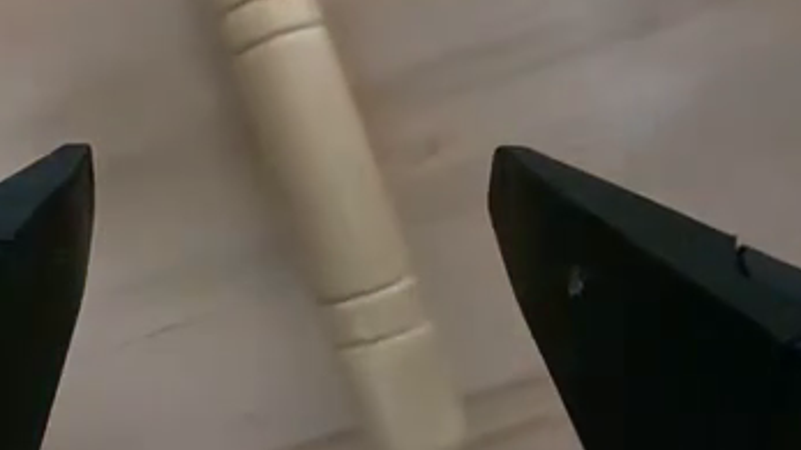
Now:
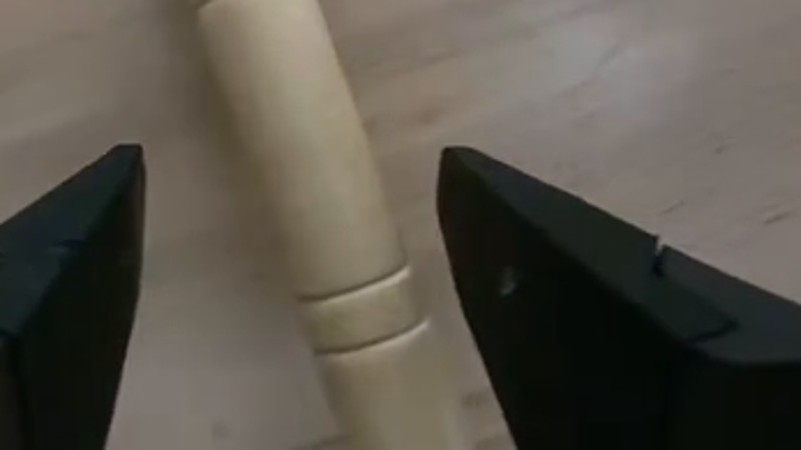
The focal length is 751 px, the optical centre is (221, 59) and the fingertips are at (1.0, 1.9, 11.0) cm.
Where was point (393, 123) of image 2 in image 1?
[405, 152]
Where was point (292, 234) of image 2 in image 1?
[310, 246]
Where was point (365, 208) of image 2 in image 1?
[371, 225]
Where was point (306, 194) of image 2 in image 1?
[321, 213]
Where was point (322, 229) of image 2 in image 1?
[333, 243]
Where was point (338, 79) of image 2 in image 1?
[352, 117]
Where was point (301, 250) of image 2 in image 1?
[317, 260]
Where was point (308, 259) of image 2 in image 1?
[323, 268]
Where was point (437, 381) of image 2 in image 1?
[435, 378]
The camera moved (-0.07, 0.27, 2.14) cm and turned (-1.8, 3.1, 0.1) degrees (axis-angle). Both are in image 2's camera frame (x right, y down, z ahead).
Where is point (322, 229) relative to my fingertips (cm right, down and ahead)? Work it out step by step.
Match in image 1: (333, 243)
Lens distortion: small, but there's too little parallax to triangulate reliably
Estimated depth ≈ 10.4 cm
Right of the camera = (x − centre x) × depth / focal length = (322 − 221) × 10.4 / 751 = 1.4 cm
Down from the camera = (y − centre y) × depth / focal length = (229 − 59) × 10.4 / 751 = 2.4 cm
Offset = (right, down, depth) − fingertips = (1.4, 2.4, 10.4) − (1.0, 1.9, 11.0) = (0.4, 0.5, -0.6) cm
Would closing now pinch that exact spot? yes
